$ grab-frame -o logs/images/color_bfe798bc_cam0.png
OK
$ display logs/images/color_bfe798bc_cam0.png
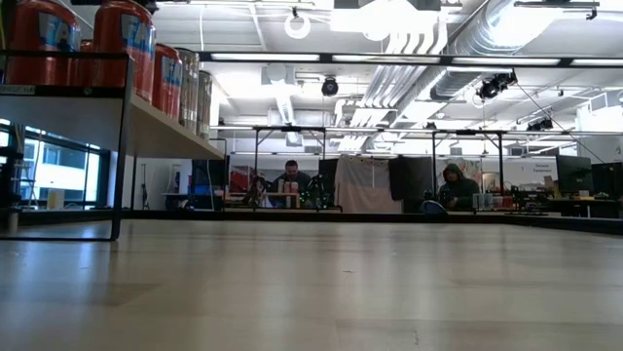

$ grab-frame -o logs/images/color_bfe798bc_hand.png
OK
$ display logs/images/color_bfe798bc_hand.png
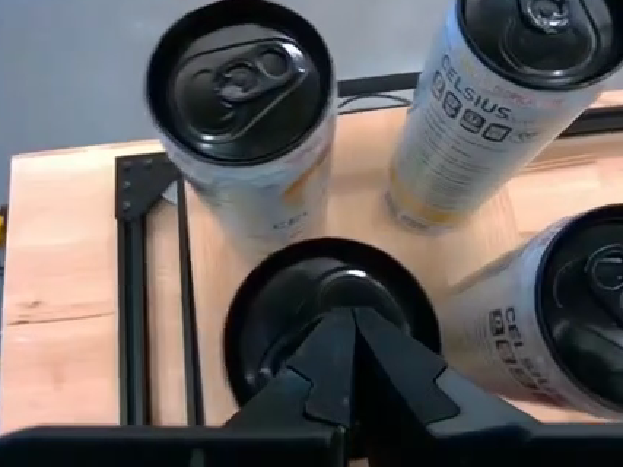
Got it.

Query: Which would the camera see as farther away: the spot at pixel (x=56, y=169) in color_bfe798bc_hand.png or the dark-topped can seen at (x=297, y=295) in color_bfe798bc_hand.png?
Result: the spot at pixel (x=56, y=169) in color_bfe798bc_hand.png
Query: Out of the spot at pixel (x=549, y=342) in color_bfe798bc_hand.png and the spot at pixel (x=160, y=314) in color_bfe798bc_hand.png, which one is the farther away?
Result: the spot at pixel (x=160, y=314) in color_bfe798bc_hand.png
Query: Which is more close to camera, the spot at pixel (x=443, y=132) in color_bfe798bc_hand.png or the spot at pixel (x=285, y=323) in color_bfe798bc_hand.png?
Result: the spot at pixel (x=285, y=323) in color_bfe798bc_hand.png
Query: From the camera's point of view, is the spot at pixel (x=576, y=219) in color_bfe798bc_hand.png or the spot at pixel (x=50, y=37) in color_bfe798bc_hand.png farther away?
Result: the spot at pixel (x=50, y=37) in color_bfe798bc_hand.png
